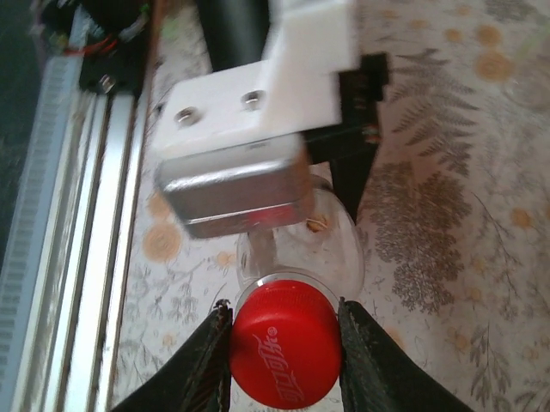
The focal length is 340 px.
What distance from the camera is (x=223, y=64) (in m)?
0.149

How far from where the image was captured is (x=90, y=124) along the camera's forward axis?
1.213 feet

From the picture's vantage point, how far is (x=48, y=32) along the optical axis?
1.308ft

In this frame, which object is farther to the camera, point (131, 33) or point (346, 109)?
point (131, 33)

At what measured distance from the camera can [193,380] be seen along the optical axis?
0.060 meters

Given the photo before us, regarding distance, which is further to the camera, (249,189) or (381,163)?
(381,163)

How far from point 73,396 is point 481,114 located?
0.499 metres

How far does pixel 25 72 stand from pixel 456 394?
22.38 inches

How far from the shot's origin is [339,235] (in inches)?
5.10

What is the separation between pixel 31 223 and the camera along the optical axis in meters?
0.345

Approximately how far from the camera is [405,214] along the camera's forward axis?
339 mm

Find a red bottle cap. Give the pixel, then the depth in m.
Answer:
(284, 352), 0.085 m

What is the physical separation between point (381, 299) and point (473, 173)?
0.540 feet

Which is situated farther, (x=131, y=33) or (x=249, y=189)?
(x=131, y=33)

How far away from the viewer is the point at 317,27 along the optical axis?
7.1 centimetres

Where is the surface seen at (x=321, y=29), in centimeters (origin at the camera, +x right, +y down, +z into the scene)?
(1.0, -3.8, 7.1)

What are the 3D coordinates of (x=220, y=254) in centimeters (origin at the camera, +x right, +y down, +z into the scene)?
(-5.6, 4.5, 33.6)

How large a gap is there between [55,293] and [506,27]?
22.46 inches
